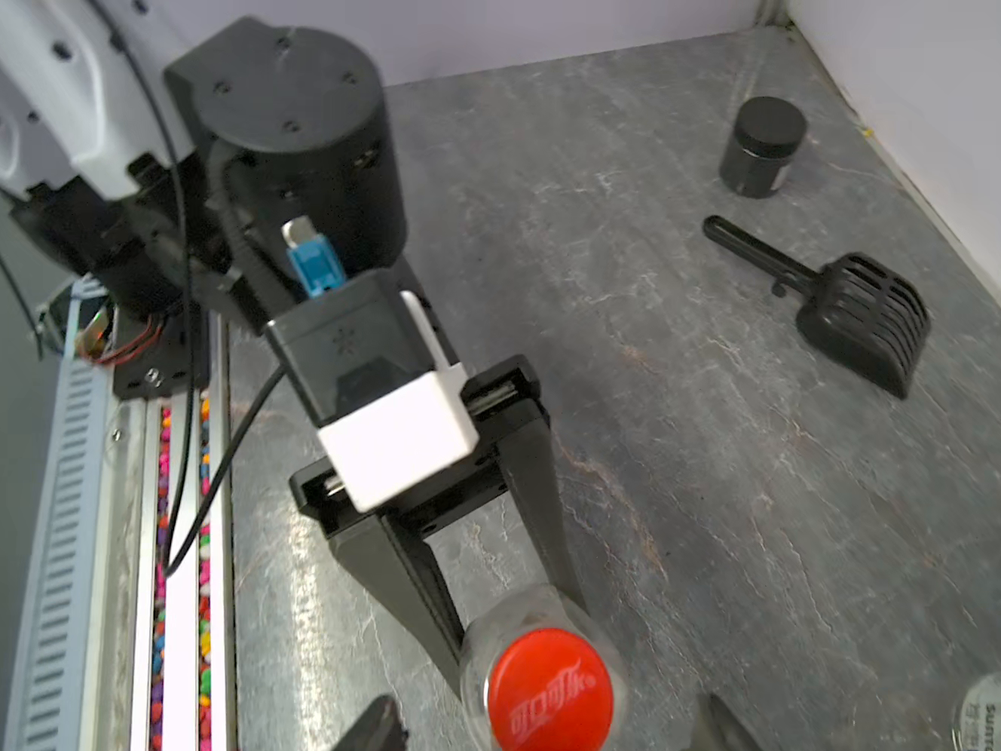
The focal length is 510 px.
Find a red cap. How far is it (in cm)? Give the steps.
Location: (550, 689)
Edge pixels: (488, 702), (613, 702)
Apparent span = 613 − 488 = 125 px
True span ≈ 3.0 cm
Depth = focal length × true span / apparent span = 510 × 3.0 / 125 = 12.2 cm
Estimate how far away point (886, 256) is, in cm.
50.3
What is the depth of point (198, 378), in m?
0.420
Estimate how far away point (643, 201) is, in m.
0.528
